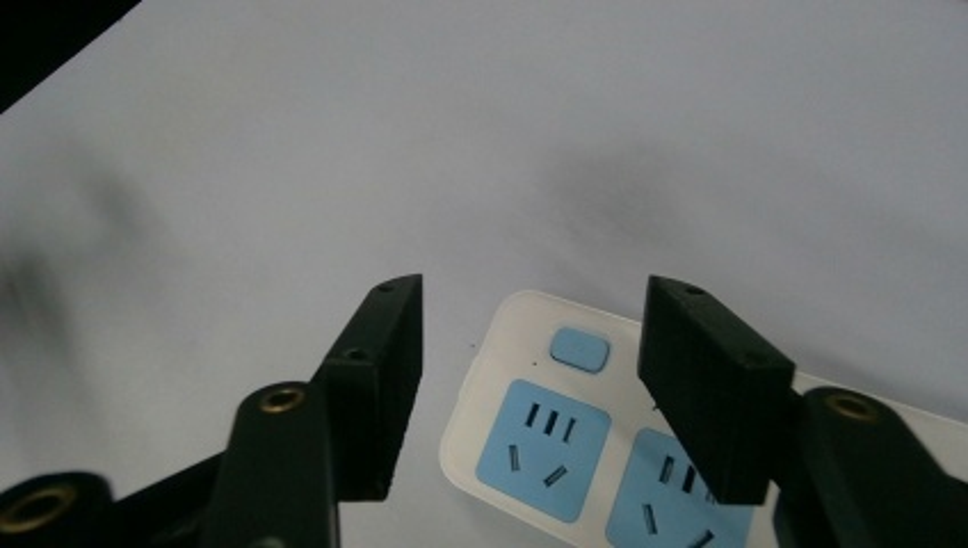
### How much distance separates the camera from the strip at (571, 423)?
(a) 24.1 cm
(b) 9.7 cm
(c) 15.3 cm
c

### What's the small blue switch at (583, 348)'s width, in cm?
1.2 cm

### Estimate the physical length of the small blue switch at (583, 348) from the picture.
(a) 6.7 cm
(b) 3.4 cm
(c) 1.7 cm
c

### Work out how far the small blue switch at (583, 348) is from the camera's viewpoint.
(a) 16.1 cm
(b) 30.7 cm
a

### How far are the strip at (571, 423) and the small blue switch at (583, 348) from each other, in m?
0.024 m

